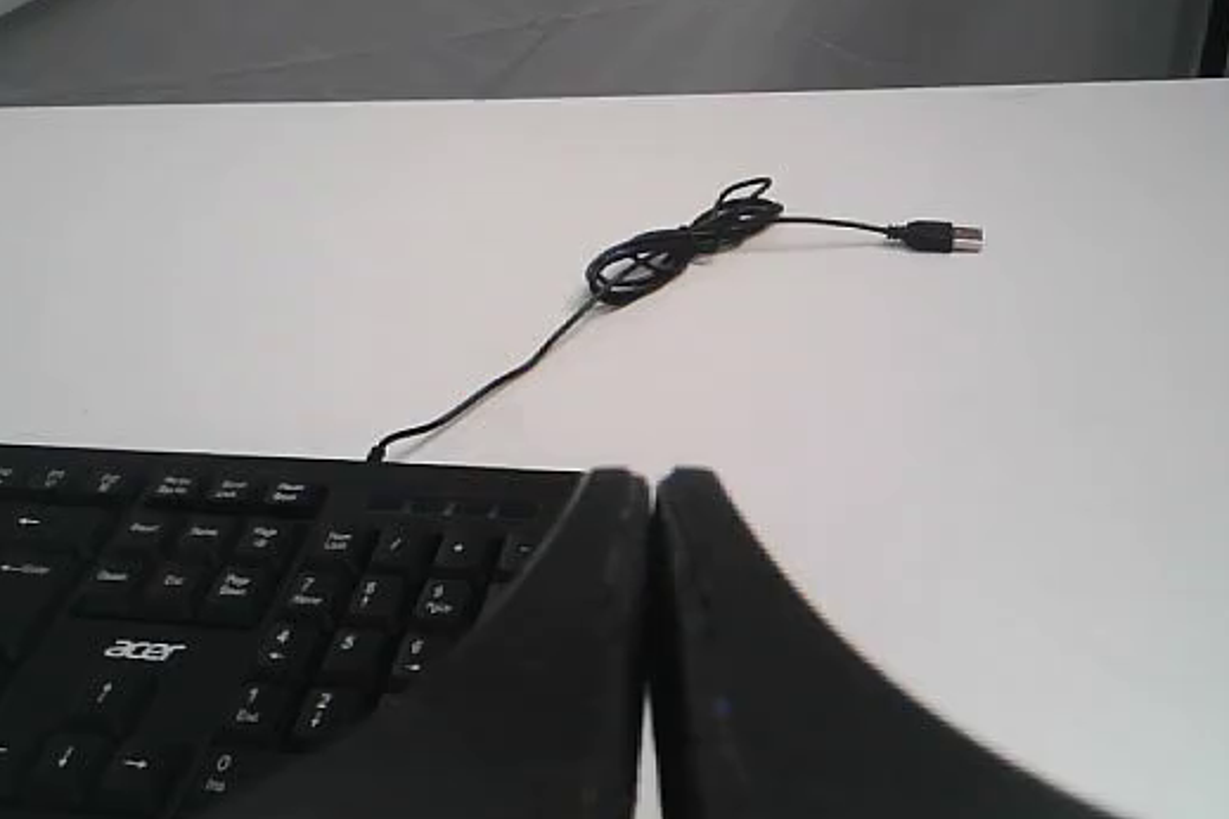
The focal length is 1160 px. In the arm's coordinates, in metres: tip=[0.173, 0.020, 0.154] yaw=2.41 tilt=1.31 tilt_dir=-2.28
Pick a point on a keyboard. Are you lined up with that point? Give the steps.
Keyboard: at (138, 656)
Going straight down, the gripper lands: below the picture
Error right in the picture ≈ -0.148 m
Error up in the picture ≈ 0.128 m
Picture right, in the arm's axes = (cos(yaw), sin(yaw)) = (cos(2.41), sin(2.41)) = (-0.744, 0.668)
Picture up, in the arm's axes = (-sin(yaw), cos(yaw)) = (-0.668, -0.744)
Move = error right · picture right + error up · picture up = -0.148 · (-0.744, 0.668) + 0.128 · (-0.668, -0.744) = (0.025, -0.194) m
Target = tip + move = (0.173, 0.020) + (0.025, -0.194) = (0.198, -0.174) m
Distance to move = √(0.025² + (-0.194)²) = 0.196 m
Lined up (within 0.02 m)? 0.196 ≥ 0.02, so no
